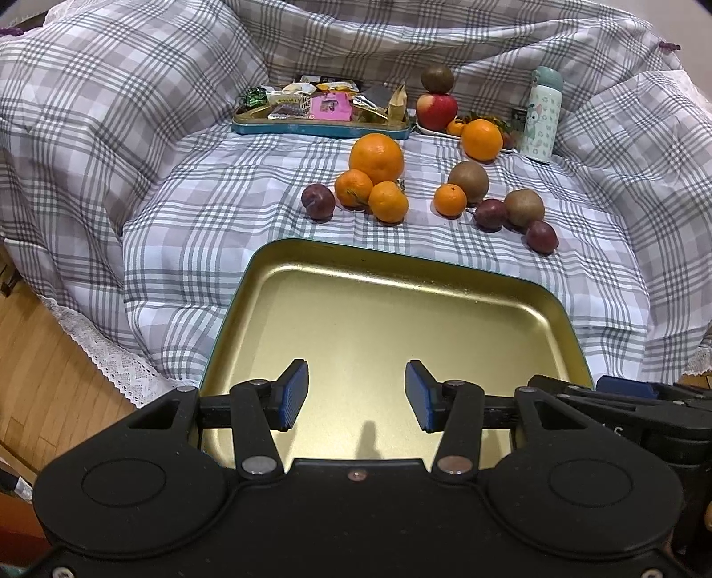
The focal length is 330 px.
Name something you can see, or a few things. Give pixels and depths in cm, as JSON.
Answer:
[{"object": "pale bottle", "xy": [542, 116], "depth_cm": 48.2}, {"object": "apple", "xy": [436, 110], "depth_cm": 50.9}, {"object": "empty gold tray", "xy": [338, 262], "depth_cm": 31.9}]

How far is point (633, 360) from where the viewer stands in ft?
0.981

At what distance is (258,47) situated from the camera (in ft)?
1.727

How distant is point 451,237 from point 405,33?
1.453ft

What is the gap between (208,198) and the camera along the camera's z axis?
0.362 metres

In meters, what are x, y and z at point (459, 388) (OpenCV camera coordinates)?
(0.032, 0.031, 0.097)

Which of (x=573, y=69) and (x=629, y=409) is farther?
(x=573, y=69)

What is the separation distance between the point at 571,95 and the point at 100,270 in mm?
866

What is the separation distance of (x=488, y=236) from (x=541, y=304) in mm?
101

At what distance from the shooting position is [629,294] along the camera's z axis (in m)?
0.326

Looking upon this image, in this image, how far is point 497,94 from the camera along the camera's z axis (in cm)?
55.4

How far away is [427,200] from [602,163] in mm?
384

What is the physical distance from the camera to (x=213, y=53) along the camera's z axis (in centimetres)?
42.9

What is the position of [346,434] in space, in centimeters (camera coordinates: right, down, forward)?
(-0.8, 10.5, 22.4)

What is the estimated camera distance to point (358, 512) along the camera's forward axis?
48 mm

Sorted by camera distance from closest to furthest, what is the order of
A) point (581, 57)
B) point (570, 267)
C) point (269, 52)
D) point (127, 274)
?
1. point (127, 274)
2. point (570, 267)
3. point (581, 57)
4. point (269, 52)

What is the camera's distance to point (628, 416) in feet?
0.307

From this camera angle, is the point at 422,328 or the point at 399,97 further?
the point at 399,97
